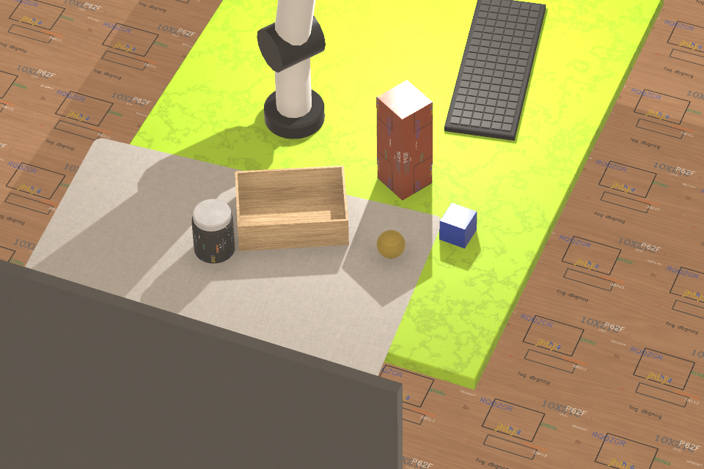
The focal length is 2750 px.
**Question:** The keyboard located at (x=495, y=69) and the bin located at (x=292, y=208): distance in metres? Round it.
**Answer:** about 0.5 m

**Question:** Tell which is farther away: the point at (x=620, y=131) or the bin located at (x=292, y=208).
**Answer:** the point at (x=620, y=131)

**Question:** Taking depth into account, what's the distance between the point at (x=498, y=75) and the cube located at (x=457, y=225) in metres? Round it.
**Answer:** about 0.4 m

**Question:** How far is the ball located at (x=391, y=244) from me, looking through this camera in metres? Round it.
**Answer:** about 4.8 m

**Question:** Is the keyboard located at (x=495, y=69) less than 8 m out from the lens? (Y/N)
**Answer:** Y

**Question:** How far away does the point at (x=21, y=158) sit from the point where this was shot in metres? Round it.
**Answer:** about 5.9 m

